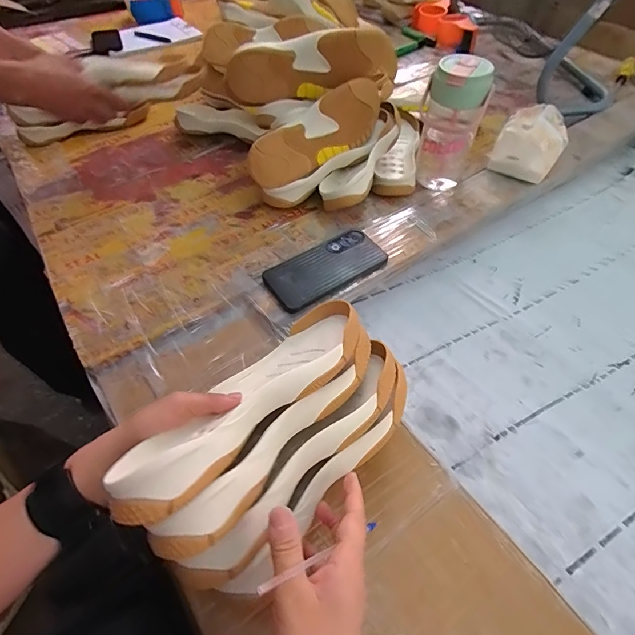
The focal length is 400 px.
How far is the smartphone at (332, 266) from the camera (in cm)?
54.8
